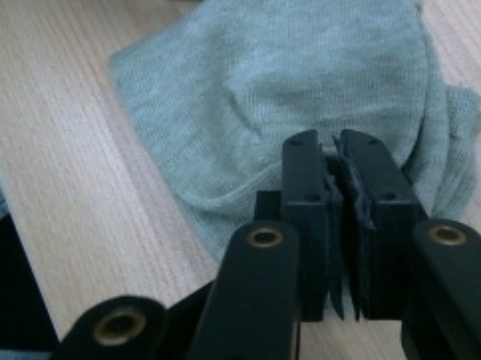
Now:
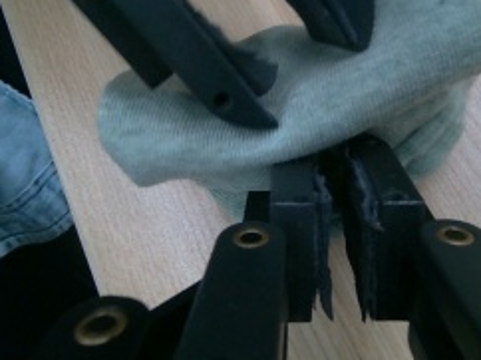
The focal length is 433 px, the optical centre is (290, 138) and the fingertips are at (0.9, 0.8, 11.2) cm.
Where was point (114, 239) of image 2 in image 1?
[52, 230]
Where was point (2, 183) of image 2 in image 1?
out of view
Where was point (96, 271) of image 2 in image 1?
[35, 264]
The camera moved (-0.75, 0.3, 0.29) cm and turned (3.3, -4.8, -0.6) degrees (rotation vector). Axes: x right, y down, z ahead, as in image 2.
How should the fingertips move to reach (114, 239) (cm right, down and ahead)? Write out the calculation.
Same point in image 1: (52, 230)
Lens distortion: small
Without the rotation = (52, 230) rotated by (-3.3, 4.8, 0.6) degrees = (93, 250)
Disparity in x = 93 - 114 = -21 px
Pixels from centre = 93 - 290 = -197 px
Depth = (focal length · move right - pixels from centre · move ahead) / disparity = (433 · (-0.75) - (-197) · 0.29) / (-21) = (-324.75 - (-57.13)) / (-21) = -267.62 / (-21) = 12.7 cm
Right of the camera = (x - centre x) · depth / focal length = (114 - 290) · 12.7 / 433 = -5.2 cm
Down from the camera = (y - centre y) · depth / focal length = (239 - 138) · 12.7 / 433 = 3.0 cm
Offset = (right, down, depth) - fingertips = (-5.2, 3.0, 12.7) - (0.9, 0.8, 11.2) = (-6.1, 2.2, 1.5) cm
Would closing now pinch that exact spot? no
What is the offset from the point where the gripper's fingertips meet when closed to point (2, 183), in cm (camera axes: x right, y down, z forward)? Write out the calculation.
Same point in image 1: out of view, so can't triangulate
Estimated depth ≈ 20.6 cm
Right of the camera = (x - centre x) · depth / focal length = (2 - 290) · 20.6 / 433 = -13.7 cm
Down from the camera = (y - centre y) · depth / focal length = (183 - 138) · 20.6 / 433 = 2.1 cm
Offset = (right, down, depth) - fingertips = (-13.7, 2.1, 20.6) - (0.9, 0.8, 11.2) = (-14.6, 1.3, 9.4) cm
Would closing now pinch that exact spot? no
